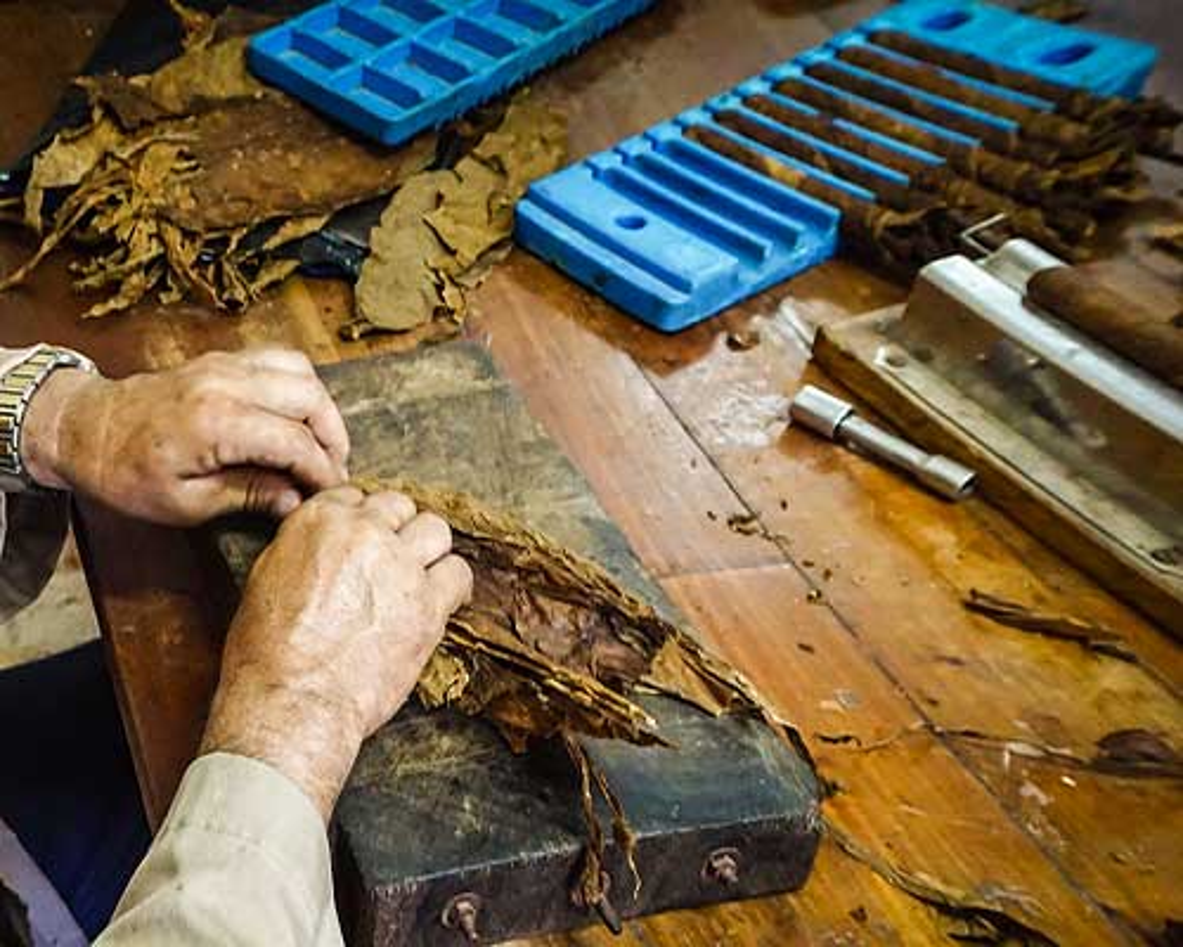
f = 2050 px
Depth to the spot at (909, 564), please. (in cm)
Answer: Looks like 113.3 centimetres.
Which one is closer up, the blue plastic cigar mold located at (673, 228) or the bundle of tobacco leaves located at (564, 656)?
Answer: The bundle of tobacco leaves, it seems.
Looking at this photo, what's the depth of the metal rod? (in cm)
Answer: It's roughly 119.6 centimetres from the lens.
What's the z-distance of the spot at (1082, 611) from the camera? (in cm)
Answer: 111.5 centimetres, roughly.
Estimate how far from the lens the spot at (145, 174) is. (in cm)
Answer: I'd say 131.0 centimetres.
